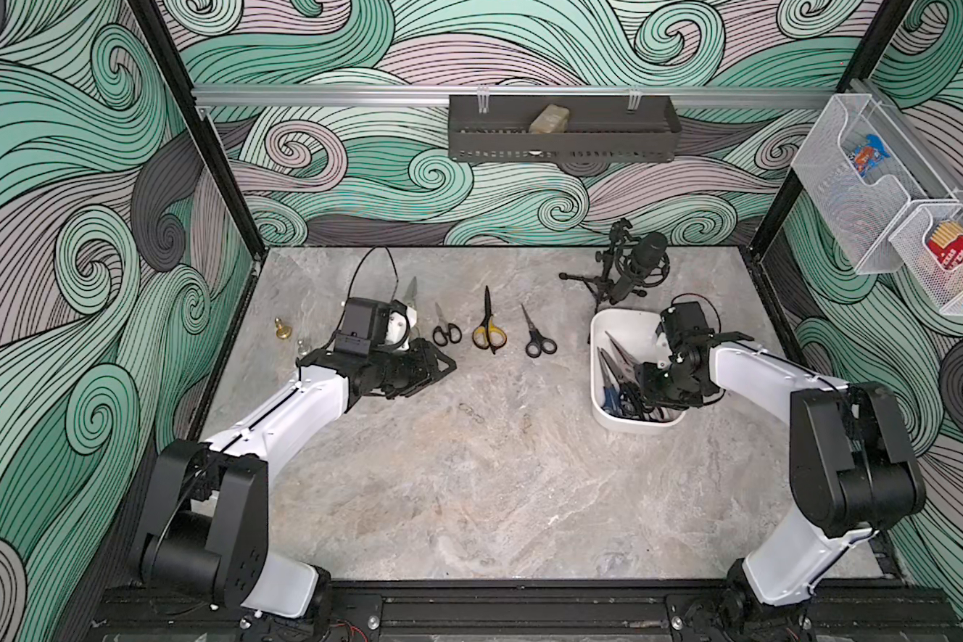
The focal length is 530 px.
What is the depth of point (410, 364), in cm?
78.6
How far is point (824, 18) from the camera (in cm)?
88.3
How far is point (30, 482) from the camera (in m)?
0.65
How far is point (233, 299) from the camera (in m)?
1.18
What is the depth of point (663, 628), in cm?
75.0
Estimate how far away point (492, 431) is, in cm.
94.7
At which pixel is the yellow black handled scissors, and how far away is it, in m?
(488, 333), 1.070 m
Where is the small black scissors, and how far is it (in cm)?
(443, 332), 108.7 cm
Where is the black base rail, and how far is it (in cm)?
(775, 616), 64.8 cm
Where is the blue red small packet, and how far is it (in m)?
(865, 157), 0.856 m
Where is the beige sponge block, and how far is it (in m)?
(552, 119), 0.927 m
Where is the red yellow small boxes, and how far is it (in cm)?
(953, 244), 67.1 cm
